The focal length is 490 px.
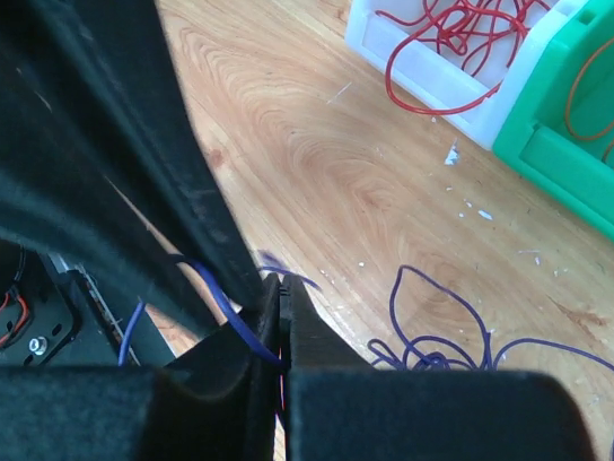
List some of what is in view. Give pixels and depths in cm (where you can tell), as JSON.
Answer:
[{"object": "green bin", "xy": [596, 192], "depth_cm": 22.6}, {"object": "white bin", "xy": [395, 40]}]

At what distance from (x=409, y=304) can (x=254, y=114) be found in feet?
0.595

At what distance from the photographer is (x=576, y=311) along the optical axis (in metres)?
0.253

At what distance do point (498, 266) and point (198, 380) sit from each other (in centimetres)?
23.6

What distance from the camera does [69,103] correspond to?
0.254 ft

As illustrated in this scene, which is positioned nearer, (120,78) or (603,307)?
(120,78)

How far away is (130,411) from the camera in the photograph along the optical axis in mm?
32

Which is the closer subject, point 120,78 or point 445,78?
point 120,78

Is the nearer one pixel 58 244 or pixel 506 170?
pixel 58 244

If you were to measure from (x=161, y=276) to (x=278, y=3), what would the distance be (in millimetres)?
348

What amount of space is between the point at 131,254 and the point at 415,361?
22.6 centimetres

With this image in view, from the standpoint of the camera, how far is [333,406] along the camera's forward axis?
0.105 feet

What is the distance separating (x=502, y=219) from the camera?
0.278 m

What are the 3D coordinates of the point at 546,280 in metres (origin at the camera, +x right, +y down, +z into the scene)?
(0.129, 0.027, 0.262)

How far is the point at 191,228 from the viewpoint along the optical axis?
0.091m

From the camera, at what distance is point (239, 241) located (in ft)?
0.326

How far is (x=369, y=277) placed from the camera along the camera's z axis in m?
0.300

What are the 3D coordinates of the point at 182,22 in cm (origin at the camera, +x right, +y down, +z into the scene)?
(-10.9, -18.2, 41.9)
